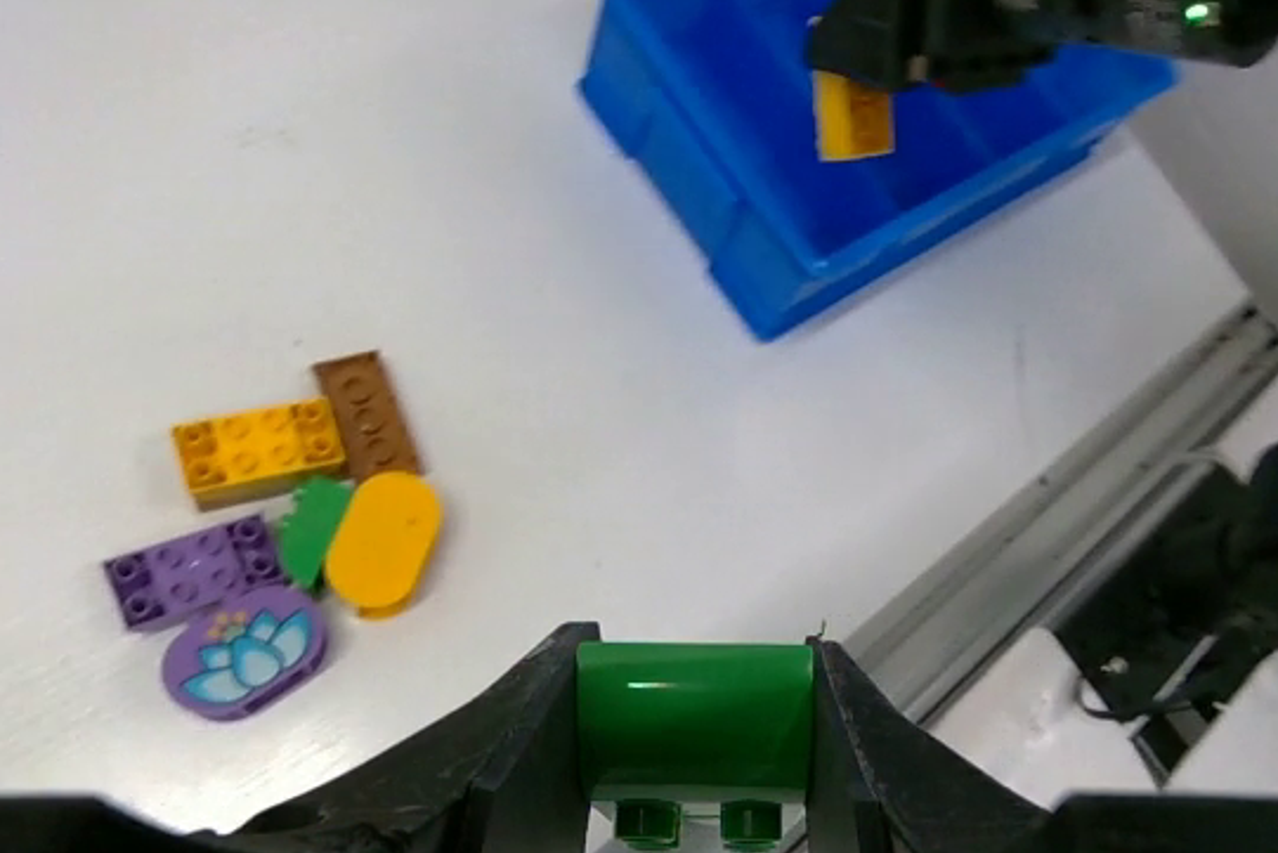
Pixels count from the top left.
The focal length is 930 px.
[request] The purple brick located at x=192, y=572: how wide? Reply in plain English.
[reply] 0.032 metres wide.
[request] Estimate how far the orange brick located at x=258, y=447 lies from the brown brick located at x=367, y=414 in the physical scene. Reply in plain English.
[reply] About 0.056 metres apart.
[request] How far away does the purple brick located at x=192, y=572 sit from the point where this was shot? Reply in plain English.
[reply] I'd say 0.382 metres.
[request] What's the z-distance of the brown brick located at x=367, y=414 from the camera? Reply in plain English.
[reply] The brown brick located at x=367, y=414 sits about 0.438 metres away.
